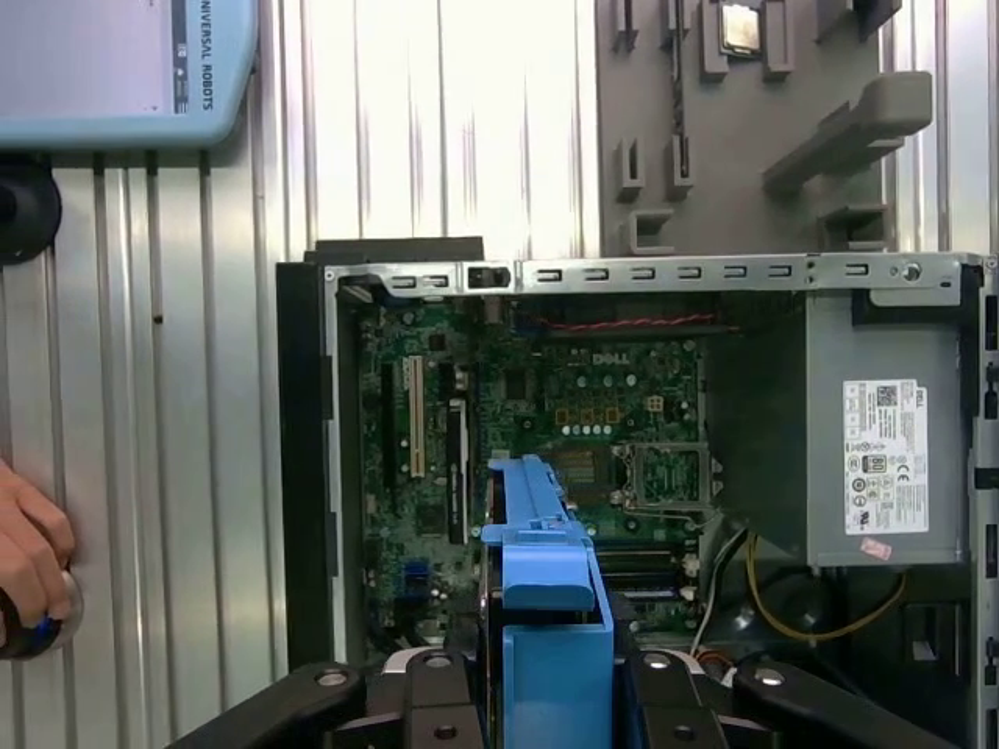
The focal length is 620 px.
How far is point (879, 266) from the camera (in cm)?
29.4
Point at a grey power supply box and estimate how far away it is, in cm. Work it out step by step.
Location: (881, 423)
Endpoints: (834, 292), (841, 565)
Size in pixels = √((841 − 834)² + (565 − 292)²) = 273 px
Actual size ≈ 13.8 cm
Distance from the camera = focal length × actual size ÷ size in pixels = 620 × 13.8 ÷ 273 = 31.3 cm
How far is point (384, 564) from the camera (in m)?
0.449
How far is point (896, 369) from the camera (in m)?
0.308
